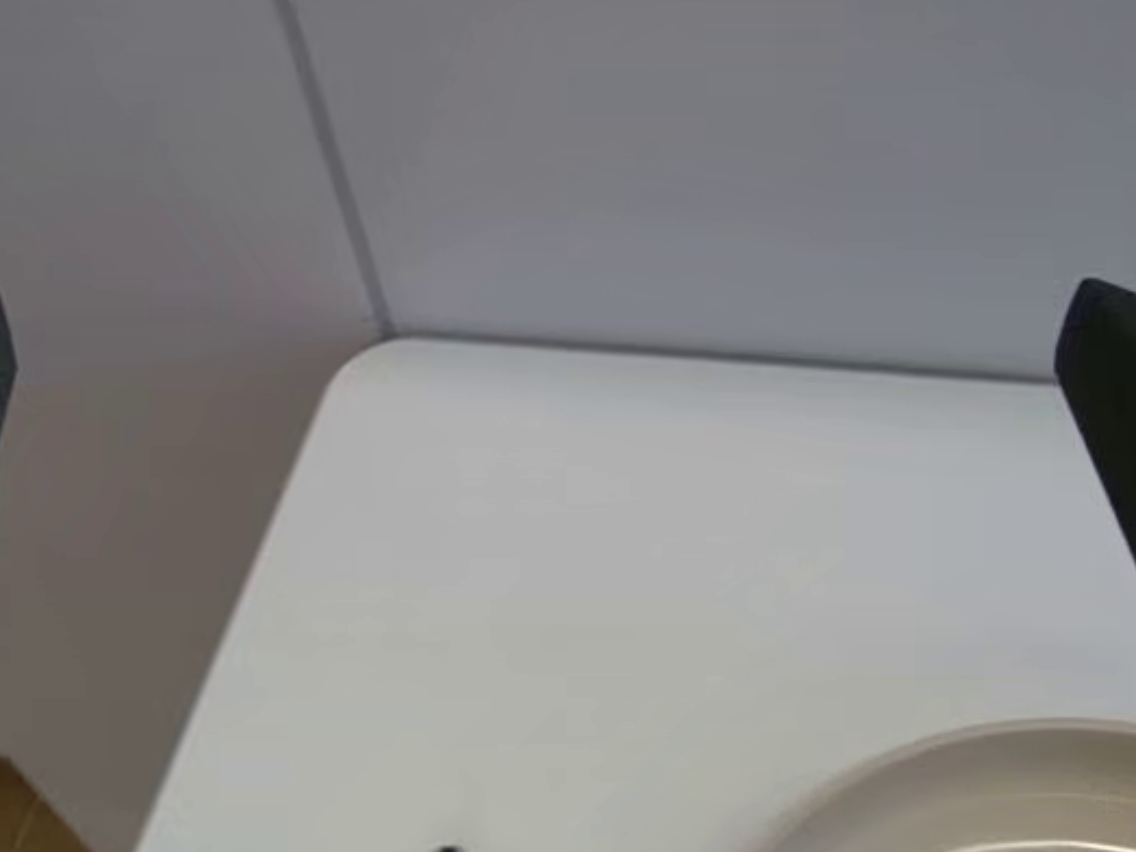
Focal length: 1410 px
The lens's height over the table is 38.4 cm.
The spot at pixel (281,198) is 7.3 cm above the table.
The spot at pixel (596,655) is 0.0 cm above the table.
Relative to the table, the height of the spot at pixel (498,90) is 12.4 cm.
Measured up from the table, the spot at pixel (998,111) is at 11.9 cm.
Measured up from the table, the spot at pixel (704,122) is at 11.2 cm.
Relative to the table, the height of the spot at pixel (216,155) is 9.4 cm.
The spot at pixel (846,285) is 4.3 cm above the table.
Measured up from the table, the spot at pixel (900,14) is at 15.3 cm.
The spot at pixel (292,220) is 6.2 cm above the table.
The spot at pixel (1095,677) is 0.0 cm above the table.
